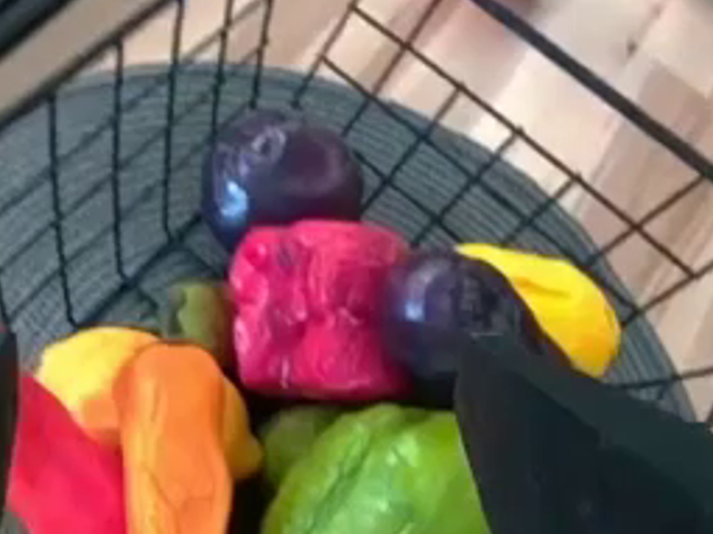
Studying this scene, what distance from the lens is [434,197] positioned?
428 mm

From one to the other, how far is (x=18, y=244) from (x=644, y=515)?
31.0 cm

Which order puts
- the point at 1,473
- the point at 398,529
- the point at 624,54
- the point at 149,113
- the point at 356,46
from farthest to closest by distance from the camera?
the point at 624,54 > the point at 356,46 > the point at 149,113 > the point at 398,529 > the point at 1,473

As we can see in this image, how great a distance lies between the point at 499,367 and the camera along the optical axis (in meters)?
0.102

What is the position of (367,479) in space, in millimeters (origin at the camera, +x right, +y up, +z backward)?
(2, -58, -259)

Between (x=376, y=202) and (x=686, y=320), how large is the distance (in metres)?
0.153

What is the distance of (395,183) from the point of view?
0.423 metres

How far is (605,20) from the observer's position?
53.0cm

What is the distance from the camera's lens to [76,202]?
35.8 cm

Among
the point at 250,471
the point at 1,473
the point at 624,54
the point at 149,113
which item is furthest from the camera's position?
the point at 624,54

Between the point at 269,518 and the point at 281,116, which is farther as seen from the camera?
the point at 281,116

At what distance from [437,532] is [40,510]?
111mm

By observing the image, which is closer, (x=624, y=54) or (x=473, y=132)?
(x=473, y=132)

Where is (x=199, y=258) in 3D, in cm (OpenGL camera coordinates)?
(-6.5, 0.3, -37.1)

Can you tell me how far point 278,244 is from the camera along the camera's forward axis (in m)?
0.299

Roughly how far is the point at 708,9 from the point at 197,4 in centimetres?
30.8

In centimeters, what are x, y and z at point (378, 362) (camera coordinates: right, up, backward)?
(0.5, -2.9, -28.3)

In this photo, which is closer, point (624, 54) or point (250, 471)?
point (250, 471)

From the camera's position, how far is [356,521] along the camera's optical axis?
0.254 m

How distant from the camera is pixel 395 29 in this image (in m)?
0.469

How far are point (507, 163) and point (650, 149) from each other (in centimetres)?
8.8

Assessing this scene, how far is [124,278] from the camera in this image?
0.355 m

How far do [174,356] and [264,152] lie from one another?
0.333ft
